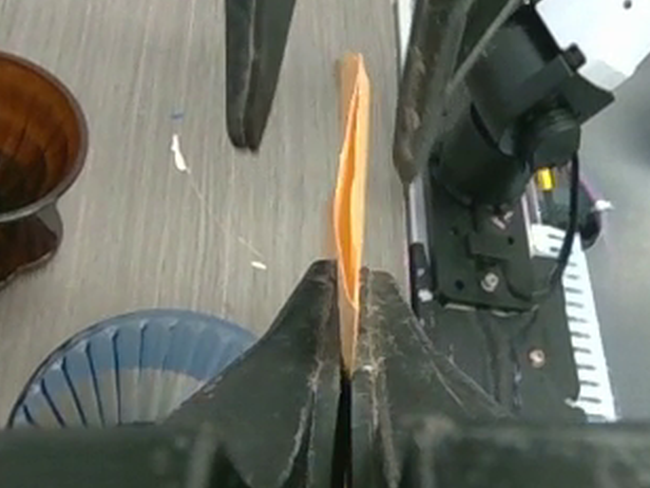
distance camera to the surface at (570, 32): 0.490 metres
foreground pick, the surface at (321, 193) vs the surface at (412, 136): the surface at (412, 136)
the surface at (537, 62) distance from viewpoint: 0.503 metres
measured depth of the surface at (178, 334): 0.300 metres
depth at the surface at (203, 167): 0.572 metres
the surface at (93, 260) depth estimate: 0.516 metres
